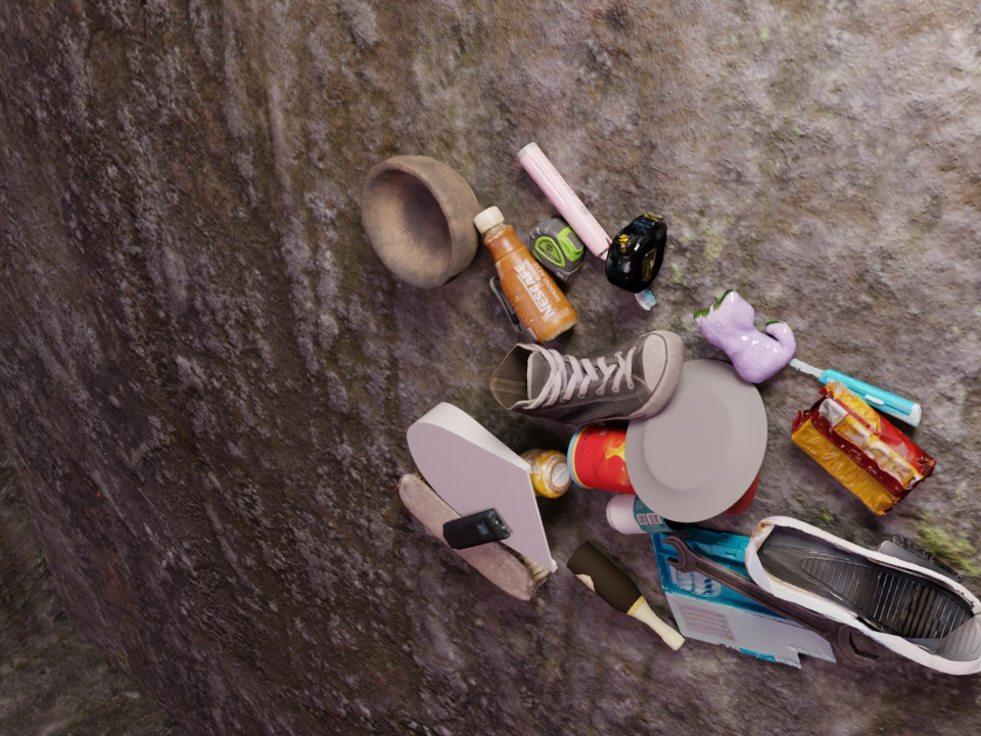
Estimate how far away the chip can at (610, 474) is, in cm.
107.9
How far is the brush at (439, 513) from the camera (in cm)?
139.8
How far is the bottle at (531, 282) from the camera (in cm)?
109.2
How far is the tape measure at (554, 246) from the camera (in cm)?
105.5
